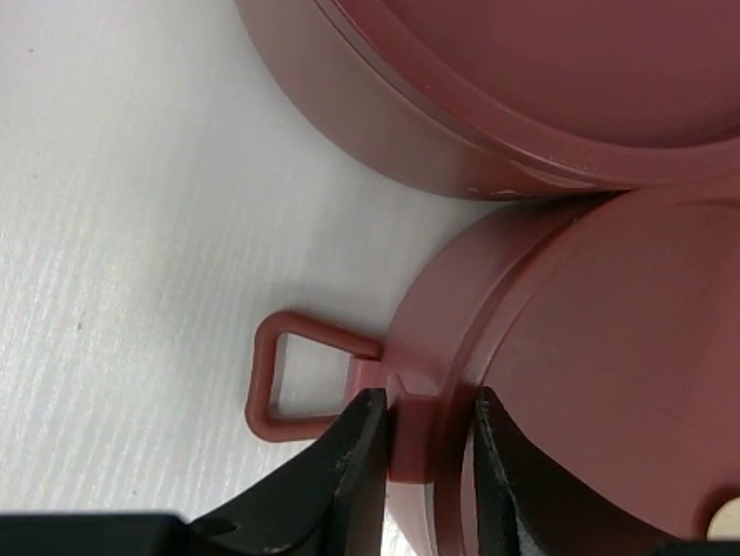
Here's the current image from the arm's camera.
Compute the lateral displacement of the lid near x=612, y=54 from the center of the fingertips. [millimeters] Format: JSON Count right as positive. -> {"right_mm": 34}
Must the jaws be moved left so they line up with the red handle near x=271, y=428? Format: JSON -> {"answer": true}
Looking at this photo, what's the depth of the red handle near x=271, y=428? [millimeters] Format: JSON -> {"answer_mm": 185}
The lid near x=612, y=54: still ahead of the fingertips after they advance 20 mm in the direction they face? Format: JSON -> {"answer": true}
